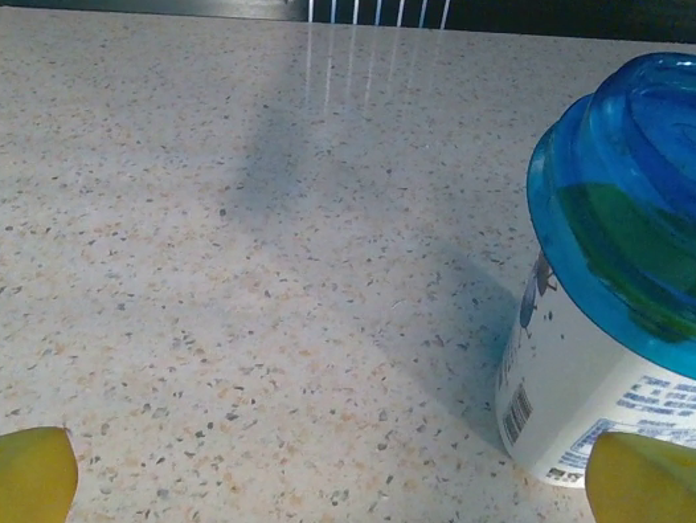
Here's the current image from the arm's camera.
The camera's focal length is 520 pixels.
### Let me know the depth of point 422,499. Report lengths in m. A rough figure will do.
0.17m

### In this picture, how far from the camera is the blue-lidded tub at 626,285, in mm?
99mm

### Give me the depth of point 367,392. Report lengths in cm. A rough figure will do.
19cm

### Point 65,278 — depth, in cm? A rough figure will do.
21cm

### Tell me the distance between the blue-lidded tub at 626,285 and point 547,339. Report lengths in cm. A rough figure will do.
4cm

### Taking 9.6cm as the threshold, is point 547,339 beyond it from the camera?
yes

